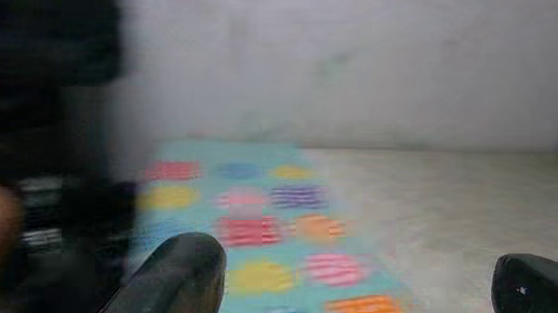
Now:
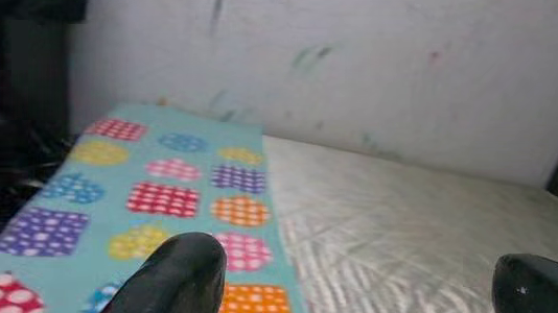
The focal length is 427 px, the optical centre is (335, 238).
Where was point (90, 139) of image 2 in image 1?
[156, 184]
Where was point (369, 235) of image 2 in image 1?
[436, 229]
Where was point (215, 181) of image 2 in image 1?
[280, 203]
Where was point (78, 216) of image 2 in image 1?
hidden
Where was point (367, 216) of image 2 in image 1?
[425, 211]
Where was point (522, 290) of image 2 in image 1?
on the gripper
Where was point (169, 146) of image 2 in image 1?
[227, 177]
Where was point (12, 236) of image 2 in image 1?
hidden
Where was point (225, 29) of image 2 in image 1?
[248, 54]
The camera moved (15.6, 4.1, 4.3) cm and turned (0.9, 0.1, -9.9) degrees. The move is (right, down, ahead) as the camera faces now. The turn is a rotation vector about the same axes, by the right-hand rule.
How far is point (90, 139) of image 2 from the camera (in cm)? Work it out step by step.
Same point in image 1: (156, 184)
Lens distortion: small
Without the rotation = (156, 184) rotated by (-0.9, -0.1, 9.9) degrees = (167, 161)
Disparity in x = 167 - 90 = 77 px
Pixels from centre = 167 - 335 = -168 px
Depth = (focal length * move right - pixels from centre * move ahead) / disparity = (427 * 15.6 - (-168) * 4.3) / 77 = (6661.2 - (-722.4)) / 77 = 7383.6 / 77 = 95.9 cm
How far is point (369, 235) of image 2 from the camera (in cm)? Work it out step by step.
Same point in image 1: (436, 229)
Lens distortion: small
Without the rotation = (436, 229) rotated by (-0.9, -0.1, 9.9) degrees = (435, 253)
Disparity in x = 435 - 369 = 66 px
Pixels from centre = 435 - 335 = 100 px
Depth = (focal length * move right - pixels from centre * move ahead) / disparity = (427 * 15.6 - 100 * 4.3) / 66 = (6661.2 - 430) / 66 = 6231.2 / 66 = 94.4 cm
